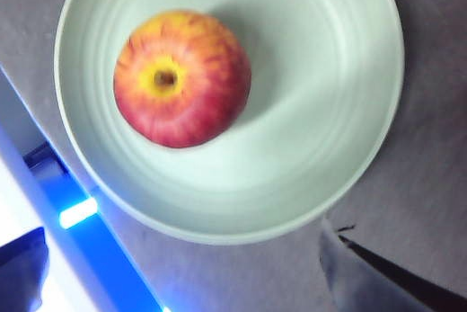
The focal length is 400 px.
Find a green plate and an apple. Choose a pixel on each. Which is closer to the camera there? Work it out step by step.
Green plate: at (315, 163), depth: about 24.9 cm
Apple: at (182, 78), depth: about 19.6 cm
Compare the depths: 19.6 < 24.9
Answer: apple
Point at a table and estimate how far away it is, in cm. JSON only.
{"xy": [421, 243], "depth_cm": 25.5}
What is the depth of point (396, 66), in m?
0.221
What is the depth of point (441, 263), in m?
0.255
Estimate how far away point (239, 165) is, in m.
0.264
